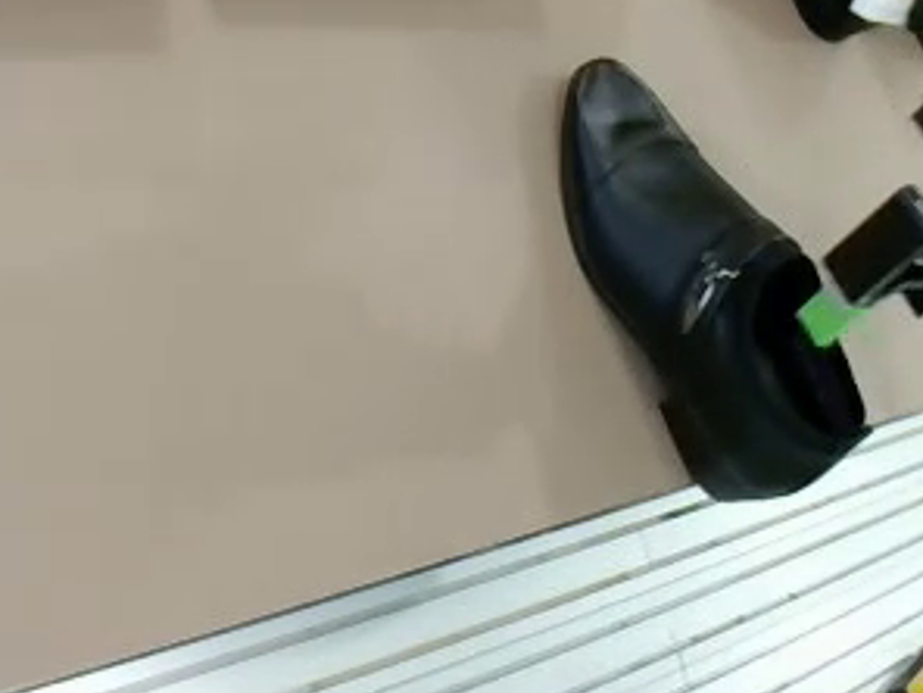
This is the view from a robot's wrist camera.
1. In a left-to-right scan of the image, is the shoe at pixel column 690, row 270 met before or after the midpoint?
After
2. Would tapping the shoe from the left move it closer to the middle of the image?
No
